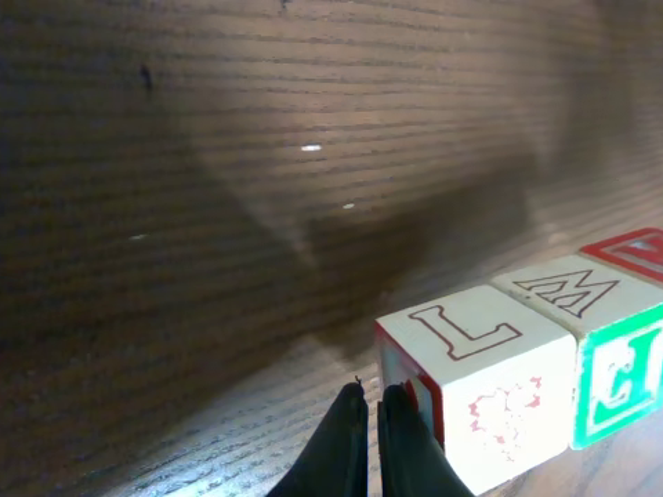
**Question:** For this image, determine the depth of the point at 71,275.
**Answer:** Looks like 88 mm.

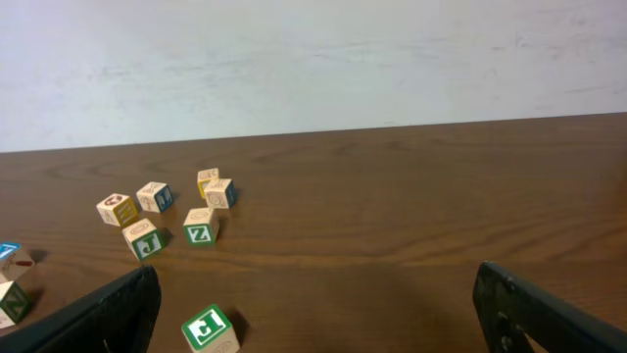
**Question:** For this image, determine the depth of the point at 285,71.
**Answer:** Looks like 543 mm.

